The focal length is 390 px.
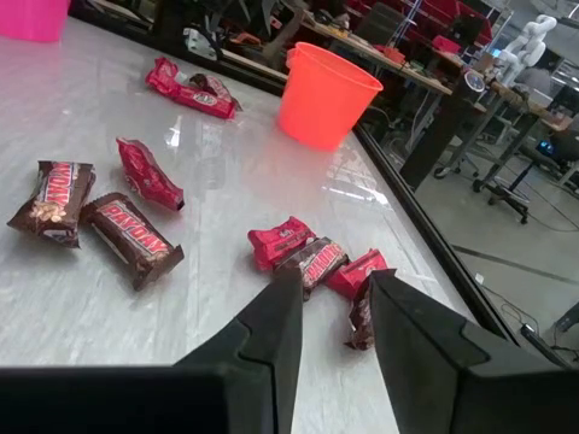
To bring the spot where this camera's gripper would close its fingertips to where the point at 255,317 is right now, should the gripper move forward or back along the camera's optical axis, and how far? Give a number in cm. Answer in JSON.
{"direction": "back", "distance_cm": 3.3}

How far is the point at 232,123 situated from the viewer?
21.17 inches

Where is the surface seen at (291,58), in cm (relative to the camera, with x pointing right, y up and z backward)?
(0.3, 23.0, -56.6)

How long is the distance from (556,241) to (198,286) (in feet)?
14.02

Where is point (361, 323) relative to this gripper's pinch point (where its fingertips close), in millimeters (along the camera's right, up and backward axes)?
(41, -62, -183)

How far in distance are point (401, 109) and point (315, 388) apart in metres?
3.71

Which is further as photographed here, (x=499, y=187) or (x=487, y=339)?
(x=499, y=187)

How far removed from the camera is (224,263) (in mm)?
316

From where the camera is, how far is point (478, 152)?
4083 mm

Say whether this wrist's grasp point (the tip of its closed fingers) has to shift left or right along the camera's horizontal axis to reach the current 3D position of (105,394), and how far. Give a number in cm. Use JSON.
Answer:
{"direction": "left", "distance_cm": 3.0}

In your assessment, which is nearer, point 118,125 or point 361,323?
point 361,323

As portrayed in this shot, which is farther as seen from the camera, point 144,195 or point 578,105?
point 578,105

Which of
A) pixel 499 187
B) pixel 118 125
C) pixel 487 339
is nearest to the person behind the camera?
pixel 487 339

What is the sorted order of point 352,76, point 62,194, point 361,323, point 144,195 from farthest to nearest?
point 352,76, point 144,195, point 361,323, point 62,194

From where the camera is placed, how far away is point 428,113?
3562mm

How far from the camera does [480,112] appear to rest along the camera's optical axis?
333.1 centimetres

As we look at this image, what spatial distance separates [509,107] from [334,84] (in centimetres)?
394.8

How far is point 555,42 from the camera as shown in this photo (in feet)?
14.59

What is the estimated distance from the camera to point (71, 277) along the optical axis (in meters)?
0.25

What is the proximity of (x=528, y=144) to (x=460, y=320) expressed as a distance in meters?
4.88

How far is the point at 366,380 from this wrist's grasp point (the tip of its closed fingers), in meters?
0.21

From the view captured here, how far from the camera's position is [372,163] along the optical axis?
660 millimetres

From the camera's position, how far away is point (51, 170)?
10.96 inches

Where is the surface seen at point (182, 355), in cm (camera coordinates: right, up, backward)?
(-6.5, -8.4, -23.8)

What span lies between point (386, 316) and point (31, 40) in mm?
558

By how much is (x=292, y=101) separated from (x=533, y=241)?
3.57 m

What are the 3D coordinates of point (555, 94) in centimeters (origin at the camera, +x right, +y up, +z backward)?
(270.3, 124.4, -385.7)
